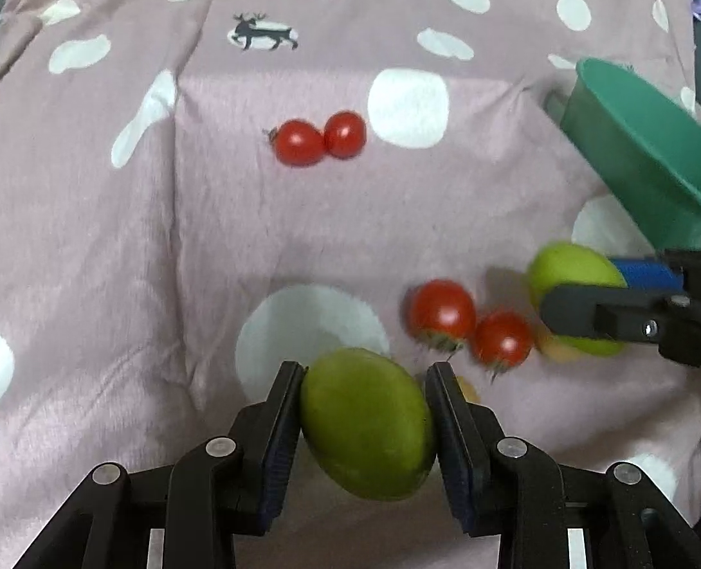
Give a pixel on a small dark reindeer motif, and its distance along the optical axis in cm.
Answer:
(265, 34), 31.9 cm

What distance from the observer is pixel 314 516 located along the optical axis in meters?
0.127

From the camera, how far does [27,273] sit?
0.518ft

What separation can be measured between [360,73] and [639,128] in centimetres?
30.2

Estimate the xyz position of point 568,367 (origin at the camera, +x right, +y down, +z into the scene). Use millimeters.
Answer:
(112, 44, 179)

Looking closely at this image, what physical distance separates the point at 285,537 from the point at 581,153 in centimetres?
29.2

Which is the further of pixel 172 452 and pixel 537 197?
pixel 537 197

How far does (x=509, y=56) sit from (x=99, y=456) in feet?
1.697

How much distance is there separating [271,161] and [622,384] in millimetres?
237

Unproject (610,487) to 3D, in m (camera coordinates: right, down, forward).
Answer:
(0.052, 0.042, 0.060)

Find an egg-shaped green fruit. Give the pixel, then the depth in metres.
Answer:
(368, 423), 0.090 metres

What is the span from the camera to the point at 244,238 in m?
0.194

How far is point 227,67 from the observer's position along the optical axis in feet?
0.856

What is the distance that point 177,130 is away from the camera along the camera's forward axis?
0.204m

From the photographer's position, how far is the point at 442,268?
206mm

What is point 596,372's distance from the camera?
178 mm

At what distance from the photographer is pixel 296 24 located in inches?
13.43

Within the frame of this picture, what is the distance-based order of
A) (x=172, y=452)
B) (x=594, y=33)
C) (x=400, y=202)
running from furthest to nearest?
(x=594, y=33) > (x=400, y=202) > (x=172, y=452)

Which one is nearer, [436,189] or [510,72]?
[436,189]
